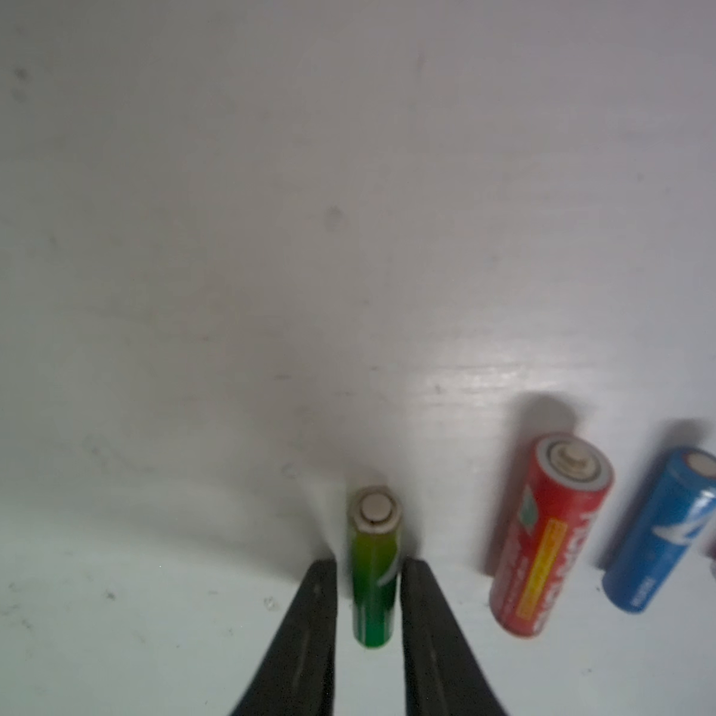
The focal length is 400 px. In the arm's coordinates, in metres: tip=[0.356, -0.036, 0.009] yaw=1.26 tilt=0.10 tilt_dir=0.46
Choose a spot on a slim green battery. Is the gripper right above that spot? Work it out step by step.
Slim green battery: pixel (373, 583)
Spot straight below the gripper: (374, 580)
Offset right in the picture: about 0.000 m
Offset up in the picture: about 0.010 m
Picture right, in the arm's axes = (cos(yaw), sin(yaw)) = (cos(1.26), sin(1.26)) = (0.306, 0.952)
Picture up, in the arm's axes = (-sin(yaw), cos(yaw)) = (-0.952, 0.306)
Move = offset right * picture right + offset up * picture up = 0.000 * (0.306, 0.952) + 0.010 * (-0.952, 0.306) = (-0.010, 0.003) m
Goal = tip + move = (0.356, -0.036) + (-0.010, 0.003) = (0.346, -0.033) m
Distance to move = sqrt((-0.010)^2 + 0.003^2) = 0.010 m
Lined up (within 0.02 m)? 0.010 < 0.02, so yes
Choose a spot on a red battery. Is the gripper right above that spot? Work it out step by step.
Red battery: pixel (549, 532)
Spot straight below the gripper: (374, 580)
Offset right in the picture: about 0.032 m
Offset up in the picture: about 0.028 m
Picture right, in the arm's axes = (cos(yaw), sin(yaw)) = (cos(1.26), sin(1.26)) = (0.306, 0.952)
Picture up, in the arm's axes = (-sin(yaw), cos(yaw)) = (-0.952, 0.306)
Move = offset right * picture right + offset up * picture up = 0.032 * (0.306, 0.952) + 0.028 * (-0.952, 0.306) = (-0.017, 0.039) m
Goal = tip + move = (0.356, -0.036) + (-0.017, 0.039) = (0.339, 0.003) m
Distance to move = sqrt((-0.017)^2 + 0.039^2) = 0.043 m
Lined up (within 0.02 m)? 0.043 >= 0.02, so no
